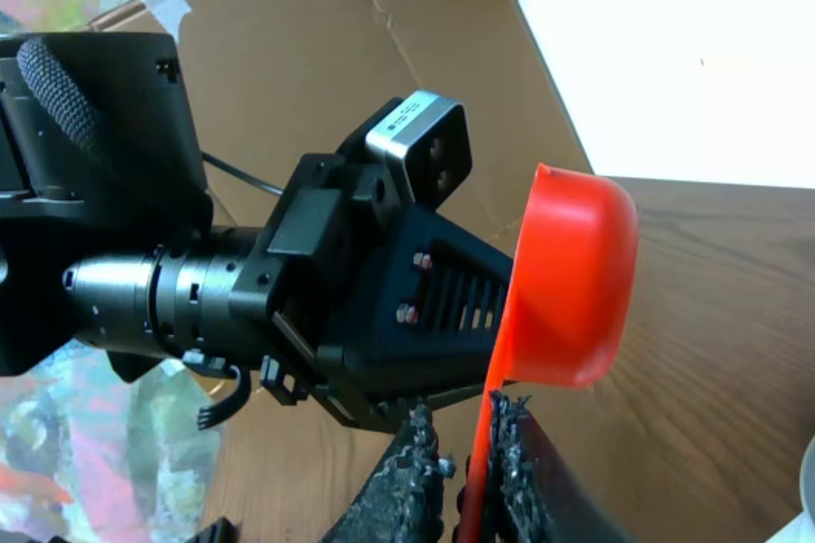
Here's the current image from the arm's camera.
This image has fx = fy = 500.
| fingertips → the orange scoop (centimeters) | 3.2 |
